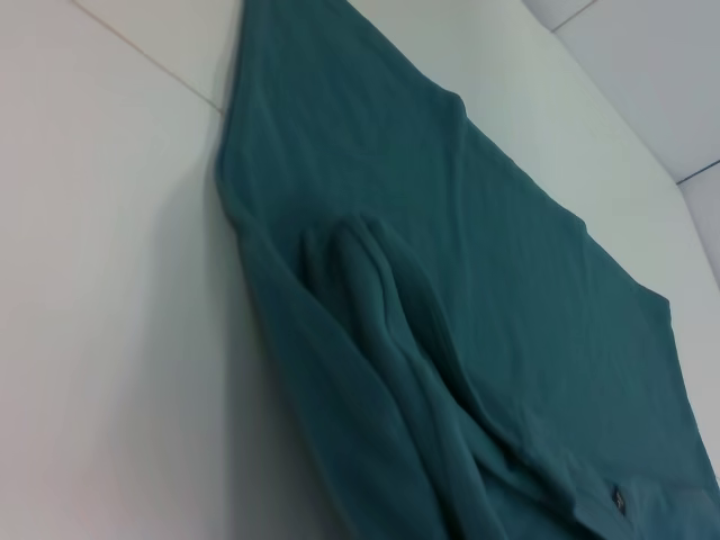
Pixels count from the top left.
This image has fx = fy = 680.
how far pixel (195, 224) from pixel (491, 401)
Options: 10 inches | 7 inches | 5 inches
7 inches
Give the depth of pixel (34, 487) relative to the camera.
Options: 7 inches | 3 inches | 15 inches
7 inches
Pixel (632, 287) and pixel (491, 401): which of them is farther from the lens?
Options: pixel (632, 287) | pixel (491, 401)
pixel (632, 287)
